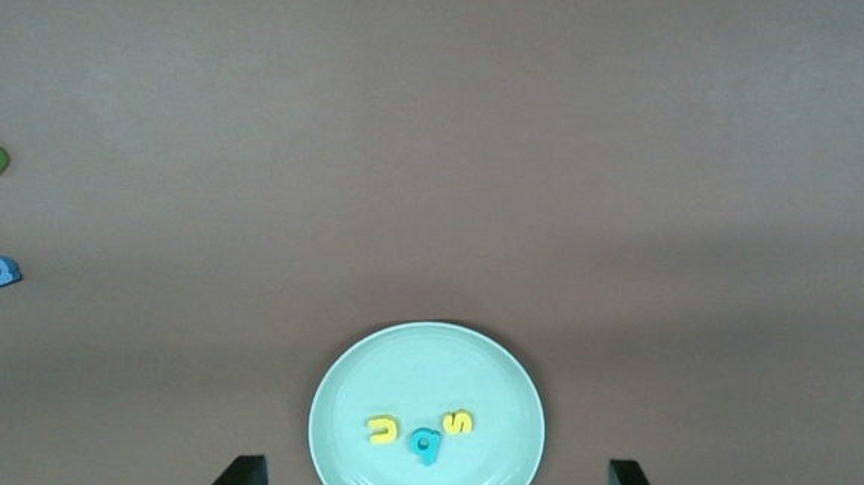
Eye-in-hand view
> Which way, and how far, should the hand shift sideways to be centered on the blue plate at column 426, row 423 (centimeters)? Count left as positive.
3.4
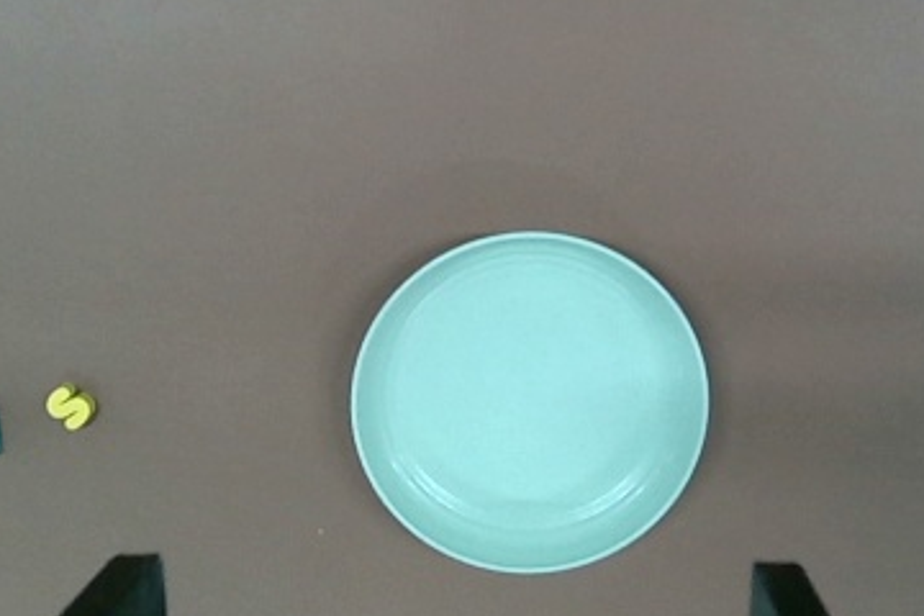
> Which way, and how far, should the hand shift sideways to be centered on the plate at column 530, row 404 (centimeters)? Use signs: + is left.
-1.3
